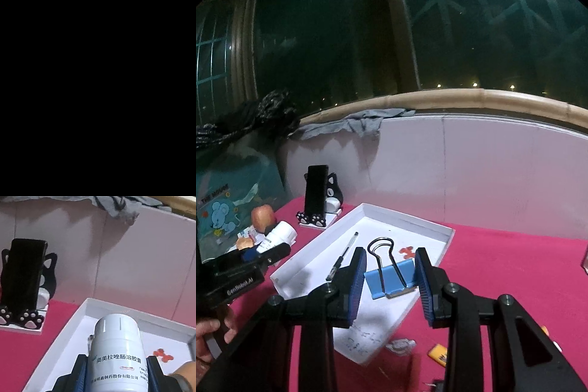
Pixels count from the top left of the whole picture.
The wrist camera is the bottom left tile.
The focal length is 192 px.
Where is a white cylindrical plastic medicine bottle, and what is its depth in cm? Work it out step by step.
Pixel: (117, 361)
Opposite edges: (87, 366), (146, 362)
Apparent span = √((146 − 87)² + (366 − 362)²) = 59 px
Actual span ≈ 3.2 cm
Depth = focal length × actual span / apparent span = 192 × 3.2 / 59 = 10.4 cm
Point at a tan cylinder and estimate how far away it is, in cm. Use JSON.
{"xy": [191, 375], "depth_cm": 24.9}
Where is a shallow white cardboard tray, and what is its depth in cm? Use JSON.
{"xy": [69, 330], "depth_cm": 32.1}
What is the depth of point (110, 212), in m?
0.320
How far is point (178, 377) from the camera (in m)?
0.248
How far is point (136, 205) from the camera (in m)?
0.317
